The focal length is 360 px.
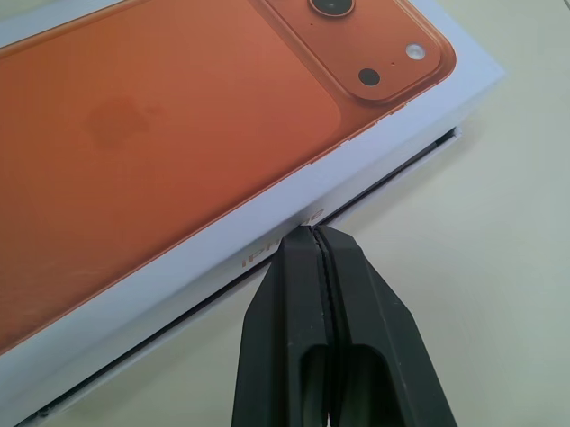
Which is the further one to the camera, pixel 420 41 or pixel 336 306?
pixel 420 41

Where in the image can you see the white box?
(453, 138)

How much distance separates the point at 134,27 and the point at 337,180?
7.5 cm

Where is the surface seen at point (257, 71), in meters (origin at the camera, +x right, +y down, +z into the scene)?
(-0.008, -0.041, 0.102)

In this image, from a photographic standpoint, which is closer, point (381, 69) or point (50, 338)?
point (50, 338)

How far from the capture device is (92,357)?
81 mm

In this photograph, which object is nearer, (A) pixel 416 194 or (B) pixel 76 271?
(B) pixel 76 271

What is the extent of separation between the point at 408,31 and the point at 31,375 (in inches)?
5.33

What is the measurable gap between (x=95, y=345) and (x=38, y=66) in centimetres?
7.7

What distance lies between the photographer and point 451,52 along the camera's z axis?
111 mm

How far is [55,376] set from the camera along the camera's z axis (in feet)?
0.248

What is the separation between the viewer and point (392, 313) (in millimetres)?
65

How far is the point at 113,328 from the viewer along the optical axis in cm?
7.6

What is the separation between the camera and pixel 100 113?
9.3 cm

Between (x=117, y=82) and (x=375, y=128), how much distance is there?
0.073 metres

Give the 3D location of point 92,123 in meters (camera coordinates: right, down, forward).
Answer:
(-0.051, -0.024, 0.092)

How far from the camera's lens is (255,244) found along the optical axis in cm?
8.9

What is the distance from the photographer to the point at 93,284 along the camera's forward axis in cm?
7.8
